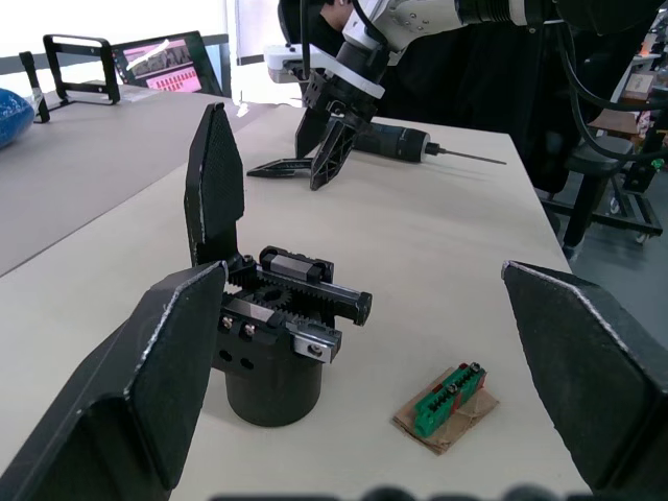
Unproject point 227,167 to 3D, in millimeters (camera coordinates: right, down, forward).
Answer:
(-42, -31, 165)

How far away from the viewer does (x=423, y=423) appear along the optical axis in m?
0.188

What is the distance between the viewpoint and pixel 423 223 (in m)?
0.382

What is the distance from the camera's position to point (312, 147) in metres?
0.437

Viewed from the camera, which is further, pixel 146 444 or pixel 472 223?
pixel 472 223

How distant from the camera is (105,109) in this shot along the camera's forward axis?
65.9 centimetres

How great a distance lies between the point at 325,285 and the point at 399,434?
8.1 centimetres

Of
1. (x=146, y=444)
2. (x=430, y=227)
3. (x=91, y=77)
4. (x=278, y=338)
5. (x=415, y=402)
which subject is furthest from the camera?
(x=91, y=77)

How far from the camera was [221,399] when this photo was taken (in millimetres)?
211

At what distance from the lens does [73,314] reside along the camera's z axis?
10.26 inches

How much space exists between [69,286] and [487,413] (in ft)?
0.912

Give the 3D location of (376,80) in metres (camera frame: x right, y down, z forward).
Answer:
(0.042, -0.162, 0.407)

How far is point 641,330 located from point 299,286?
0.456 feet

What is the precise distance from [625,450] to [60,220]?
41.3 cm

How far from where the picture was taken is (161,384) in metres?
0.067

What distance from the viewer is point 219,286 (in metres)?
0.097

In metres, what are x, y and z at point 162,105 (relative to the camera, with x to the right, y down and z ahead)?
(-0.287, -0.235, 0.694)

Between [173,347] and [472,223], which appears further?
[472,223]

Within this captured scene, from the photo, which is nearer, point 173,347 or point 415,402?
point 173,347

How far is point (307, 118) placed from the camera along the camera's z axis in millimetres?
416

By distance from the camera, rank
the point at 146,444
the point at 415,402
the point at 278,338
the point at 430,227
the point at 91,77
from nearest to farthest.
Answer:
1. the point at 146,444
2. the point at 278,338
3. the point at 415,402
4. the point at 430,227
5. the point at 91,77

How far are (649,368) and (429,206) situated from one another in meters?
0.362

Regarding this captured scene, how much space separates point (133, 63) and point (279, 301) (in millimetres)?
929
